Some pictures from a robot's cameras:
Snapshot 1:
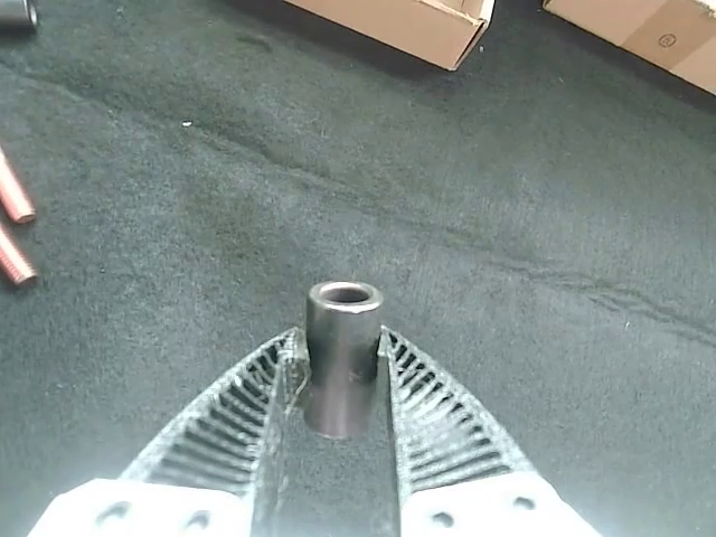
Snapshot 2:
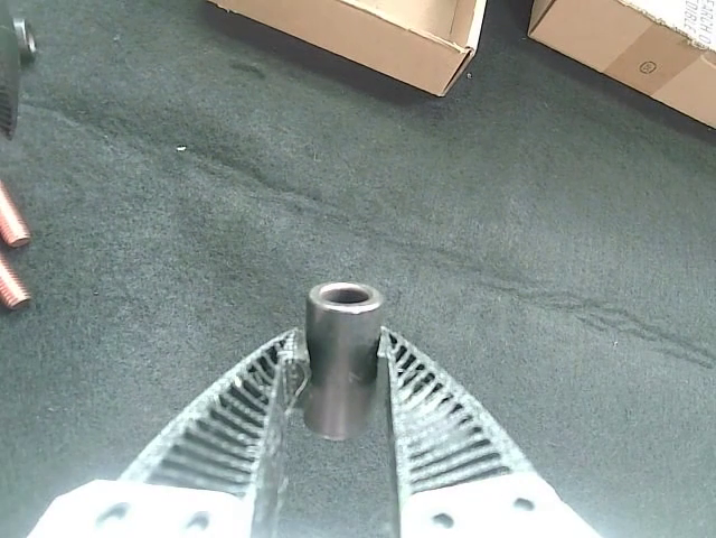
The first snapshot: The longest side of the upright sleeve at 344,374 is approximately 39 millimeters.
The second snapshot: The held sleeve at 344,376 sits 121 millimeters from the camera.
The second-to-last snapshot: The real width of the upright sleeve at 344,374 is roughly 16 millimeters.
